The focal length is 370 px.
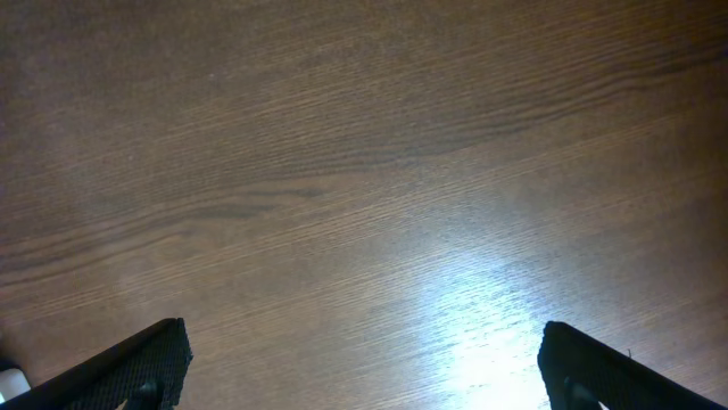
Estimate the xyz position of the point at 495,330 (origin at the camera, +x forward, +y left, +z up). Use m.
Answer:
(0.301, -0.110, -0.104)

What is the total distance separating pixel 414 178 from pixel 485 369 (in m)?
0.172

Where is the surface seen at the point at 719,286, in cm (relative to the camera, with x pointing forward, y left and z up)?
(31.7, -31.1, -7.2)

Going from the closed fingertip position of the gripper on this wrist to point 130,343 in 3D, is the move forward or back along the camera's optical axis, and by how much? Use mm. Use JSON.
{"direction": "back", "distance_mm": 18}

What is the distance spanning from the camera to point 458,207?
0.923ft

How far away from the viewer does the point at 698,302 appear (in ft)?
1.043

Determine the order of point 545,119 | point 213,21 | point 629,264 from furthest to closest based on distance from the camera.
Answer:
point 629,264, point 545,119, point 213,21

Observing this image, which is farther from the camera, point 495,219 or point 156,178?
point 495,219

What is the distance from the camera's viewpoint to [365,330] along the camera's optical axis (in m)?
0.289

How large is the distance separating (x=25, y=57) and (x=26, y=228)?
113mm

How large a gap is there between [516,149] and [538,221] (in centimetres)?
6.0

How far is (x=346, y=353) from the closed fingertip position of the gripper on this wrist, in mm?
213

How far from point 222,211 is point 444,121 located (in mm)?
173

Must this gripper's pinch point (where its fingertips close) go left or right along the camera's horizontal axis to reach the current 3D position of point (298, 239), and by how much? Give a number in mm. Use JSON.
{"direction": "left", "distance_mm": 46}

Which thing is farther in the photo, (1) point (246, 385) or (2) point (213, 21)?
(1) point (246, 385)

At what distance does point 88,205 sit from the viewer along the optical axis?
25.3 centimetres

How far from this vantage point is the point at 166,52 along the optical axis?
24.3cm

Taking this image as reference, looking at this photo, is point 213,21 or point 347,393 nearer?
point 213,21

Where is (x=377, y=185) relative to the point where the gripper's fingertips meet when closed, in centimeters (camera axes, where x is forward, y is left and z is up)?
(17.7, -1.2, 4.8)

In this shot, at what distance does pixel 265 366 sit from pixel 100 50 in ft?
0.820

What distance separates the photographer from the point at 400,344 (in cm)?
29.4

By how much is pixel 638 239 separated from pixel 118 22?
41.9 cm

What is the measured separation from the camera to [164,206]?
259 mm

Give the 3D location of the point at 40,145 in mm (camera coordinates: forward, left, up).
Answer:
(244, 214, 39)

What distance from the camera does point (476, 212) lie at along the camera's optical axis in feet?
0.929

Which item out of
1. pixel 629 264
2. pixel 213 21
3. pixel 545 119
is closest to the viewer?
pixel 213 21

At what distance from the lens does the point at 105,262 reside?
0.854 feet
